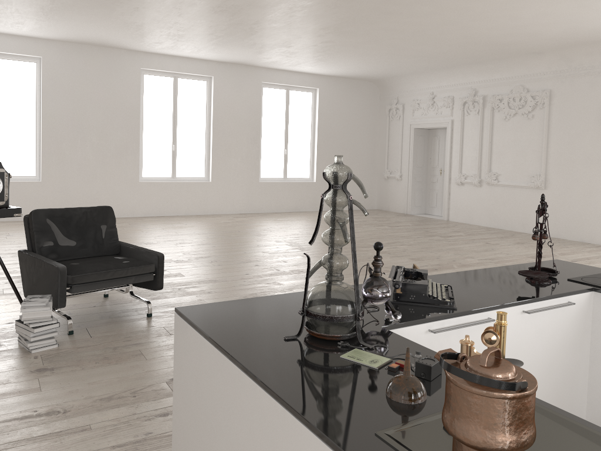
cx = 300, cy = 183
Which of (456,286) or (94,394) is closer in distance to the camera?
(456,286)

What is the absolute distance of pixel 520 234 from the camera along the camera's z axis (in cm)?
1118

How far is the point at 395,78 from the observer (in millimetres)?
14567

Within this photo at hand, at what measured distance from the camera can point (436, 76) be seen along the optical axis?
13499 mm

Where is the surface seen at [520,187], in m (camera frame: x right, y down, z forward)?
(4.90, 0.07, 11.53)

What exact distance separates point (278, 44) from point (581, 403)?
360 inches

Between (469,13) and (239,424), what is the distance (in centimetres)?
778

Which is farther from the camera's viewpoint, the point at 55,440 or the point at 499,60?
the point at 499,60

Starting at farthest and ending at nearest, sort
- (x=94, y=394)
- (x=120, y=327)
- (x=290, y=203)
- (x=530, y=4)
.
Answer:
(x=290, y=203) → (x=530, y=4) → (x=120, y=327) → (x=94, y=394)

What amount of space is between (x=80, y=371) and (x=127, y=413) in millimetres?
754

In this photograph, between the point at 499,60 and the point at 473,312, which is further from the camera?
the point at 499,60

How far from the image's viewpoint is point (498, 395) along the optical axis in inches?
36.8

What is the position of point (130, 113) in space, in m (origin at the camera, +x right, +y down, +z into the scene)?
(-3.91, -1.63, 11.91)

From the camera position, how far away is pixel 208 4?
26.2 feet

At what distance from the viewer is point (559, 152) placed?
1080 centimetres

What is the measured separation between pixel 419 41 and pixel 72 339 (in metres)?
8.23

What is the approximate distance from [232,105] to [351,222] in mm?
11733

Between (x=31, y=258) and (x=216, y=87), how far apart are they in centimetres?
895

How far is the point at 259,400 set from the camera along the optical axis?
1.49m

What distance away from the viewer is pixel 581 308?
2.70 metres

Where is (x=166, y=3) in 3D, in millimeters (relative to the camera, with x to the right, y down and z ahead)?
(-2055, -2781, 7987)

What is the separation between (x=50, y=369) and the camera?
11.8ft

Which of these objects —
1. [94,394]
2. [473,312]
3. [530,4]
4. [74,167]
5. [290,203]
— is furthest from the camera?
[290,203]
